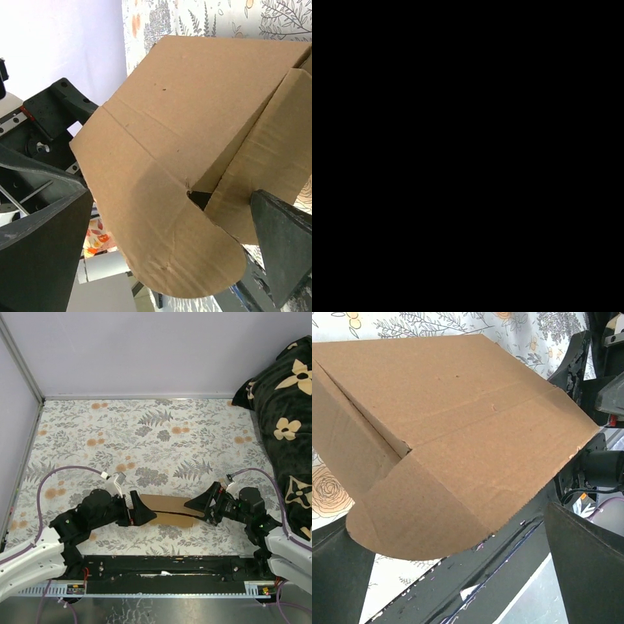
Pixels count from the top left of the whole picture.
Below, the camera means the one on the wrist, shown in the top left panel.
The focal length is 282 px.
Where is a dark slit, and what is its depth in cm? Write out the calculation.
Pixel: (198, 197)
Edge pixels: (188, 192), (207, 202)
Size in the image = sqrt((207 - 188)^2 + (202 - 192)^2) = 21 px
True size: about 1.1 cm
Depth = focal length * true size / size in the image = 282 * 1.1 / 21 = 14.8 cm
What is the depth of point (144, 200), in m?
0.15
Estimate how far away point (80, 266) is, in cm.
83.4
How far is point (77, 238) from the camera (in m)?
0.12
